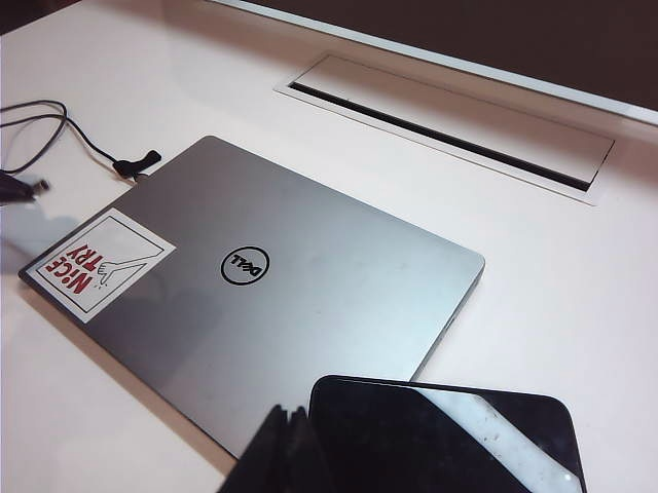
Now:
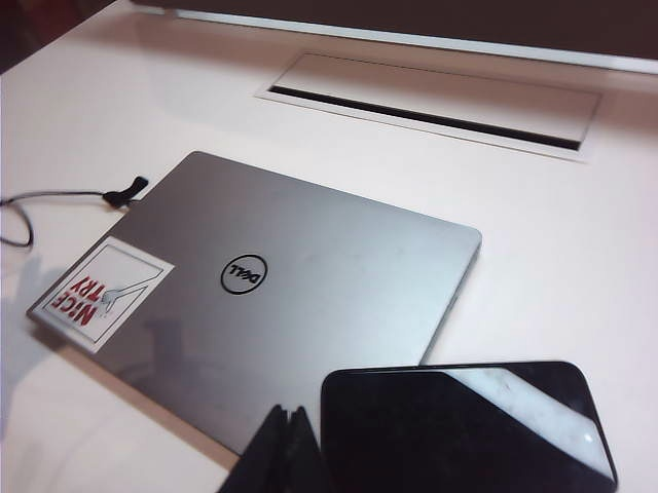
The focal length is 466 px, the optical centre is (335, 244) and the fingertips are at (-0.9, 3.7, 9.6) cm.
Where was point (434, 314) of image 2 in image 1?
[430, 333]
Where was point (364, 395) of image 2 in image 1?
[354, 404]
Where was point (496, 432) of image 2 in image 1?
[476, 460]
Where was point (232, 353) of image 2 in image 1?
[226, 344]
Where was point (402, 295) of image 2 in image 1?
[401, 309]
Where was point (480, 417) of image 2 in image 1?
[463, 443]
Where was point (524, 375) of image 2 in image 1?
[511, 407]
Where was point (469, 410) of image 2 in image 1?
[453, 435]
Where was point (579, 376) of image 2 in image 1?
[566, 415]
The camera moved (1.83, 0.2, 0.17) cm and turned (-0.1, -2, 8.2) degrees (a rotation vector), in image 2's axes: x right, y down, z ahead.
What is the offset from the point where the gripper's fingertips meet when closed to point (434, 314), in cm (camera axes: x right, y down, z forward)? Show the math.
Same point in image 1: (430, 333)
Lens distortion: small
Corrected for the turn = (430, 333) rotated by (0.1, 2, -8.2) degrees = (459, 317)
Disparity in x = 459 − 434 = 25 px
Pixels from centre = 459 − 335 = 124 px
Depth = (focal length × move right − pixels from centre × move ahead) ÷ disparity = (466 × 1.83 − 124 × 0.17) ÷ 25 = (852.78 − 21.08) ÷ 25 = 831.7 ÷ 25 = 33.3 cm
Right of the camera = (x − centre x) × depth ÷ focal length = (434 − 335) × 33.3 ÷ 466 = 7.1 cm
Down from the camera = (y − centre y) × depth ÷ focal length = (314 − 244) × 33.3 ÷ 466 = 5.0 cm
Offset = (right, down, depth) − fingertips = (7.1, 5.0, 33.3) − (-0.9, 3.7, 9.6) = (8.0, 1.3, 23.7) cm
Between the fingers? no
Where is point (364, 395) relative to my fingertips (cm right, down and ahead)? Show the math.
Same point in image 1: (354, 404)
Lens distortion: small
Corrected for the turn = (354, 404) rotated by (0.1, 2, -8.2) degrees = (393, 398)
Disparity in x = 393 − 364 = 29 px
Pixels from centre = 393 − 335 = 58 px
Depth = (focal length × move right − pixels from centre × move ahead) ÷ disparity = (466 × 1.83 − 58 × 0.17) ÷ 29 = (852.78 − 9.86) ÷ 29 = 842.92 ÷ 29 = 29.1 cm
Right of the camera = (x − centre x) × depth ÷ focal length = (364 − 335) × 29.1 ÷ 466 = 1.8 cm
Down from the camera = (y − centre y) × depth ÷ focal length = (395 − 244) × 29.1 ÷ 466 = 9.4 cm
Offset = (right, down, depth) − fingertips = (1.8, 9.4, 29.1) − (-0.9, 3.7, 9.6) = (2.7, 5.7, 19.5) cm
Between the fingers? no
